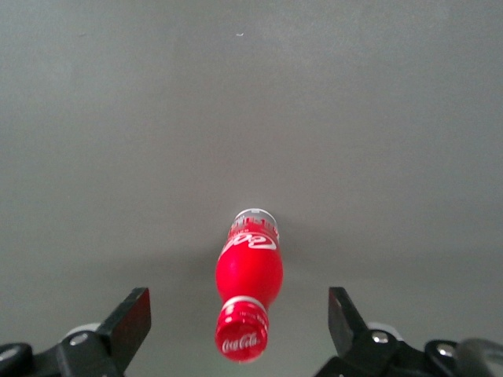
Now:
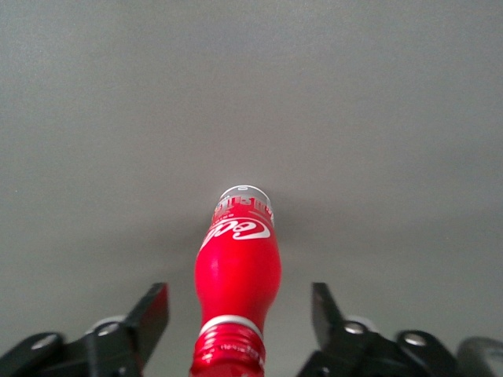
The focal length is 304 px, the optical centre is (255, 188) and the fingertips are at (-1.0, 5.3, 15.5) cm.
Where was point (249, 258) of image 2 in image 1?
[260, 262]
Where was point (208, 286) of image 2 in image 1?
[227, 279]
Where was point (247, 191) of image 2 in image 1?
[259, 213]
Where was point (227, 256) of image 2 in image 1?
[243, 259]
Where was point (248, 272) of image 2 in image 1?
[258, 271]
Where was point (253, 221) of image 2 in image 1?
[263, 236]
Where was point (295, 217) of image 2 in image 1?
[297, 240]
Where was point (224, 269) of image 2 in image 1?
[240, 268]
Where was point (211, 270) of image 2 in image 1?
[230, 268]
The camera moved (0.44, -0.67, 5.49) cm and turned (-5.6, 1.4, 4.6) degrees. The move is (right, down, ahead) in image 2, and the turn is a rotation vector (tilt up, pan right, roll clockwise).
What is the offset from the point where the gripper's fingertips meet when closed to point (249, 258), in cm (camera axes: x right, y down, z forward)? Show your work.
Same point in image 1: (260, 262)
Lens distortion: small
Without the rotation = (260, 262) rotated by (5.6, -1.4, -4.6) degrees = (257, 231)
Parallax in y = 231 − 258 = -27 px
Pixels from centre = 231 − 188 = 43 px
Depth = (focal length × move down − pixels from centre × move ahead) ÷ parallax = (304 × (-0.67) − 43 × 5.49) ÷ (-27) = (-203.68 − 236.07) ÷ (-27) = -439.75 ÷ (-27) = 16.3 cm
Right of the camera = (x − centre x) × depth ÷ focal length = (249 − 255) × 16.3 ÷ 304 = -0.3 cm
Down from the camera = (y − centre y) × depth ÷ focal length = (258 − 188) × 16.3 ÷ 304 = 3.8 cm
From the fingertips = (right, down, depth) − fingertips = (-0.3, 3.8, 16.3) − (-1.0, 5.3, 15.5) = (0.7, -1.5, 0.8) cm
Between the fingers? maybe
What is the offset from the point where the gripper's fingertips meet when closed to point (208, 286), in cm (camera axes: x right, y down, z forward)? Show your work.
Same point in image 1: (227, 279)
Lens distortion: small
Without the rotation = (227, 279) rotated by (5.6, -1.4, -4.6) degrees = (226, 250)
Parallax in y = 250 − 286 = -36 px
Pixels from centre = 250 − 188 = 62 px
Depth = (focal length × move down − pixels from centre × move ahead) ÷ parallax = (304 × (-0.67) − 62 × 5.49) ÷ (-36) = (-203.68 − 340.38) ÷ (-36) = -544.06 ÷ (-36) = 15.1 cm
Right of the camera = (x − centre x) × depth ÷ focal length = (208 − 255) × 15.1 ÷ 304 = -2.3 cm
Down from the camera = (y − centre y) × depth ÷ focal length = (286 − 188) × 15.1 ÷ 304 = 4.9 cm
From the fingertips = (right, down, depth) − fingertips = (-2.3, 4.9, 15.1) − (-1.0, 5.3, 15.5) = (-1.3, -0.4, -0.4) cm
Between the fingers? yes
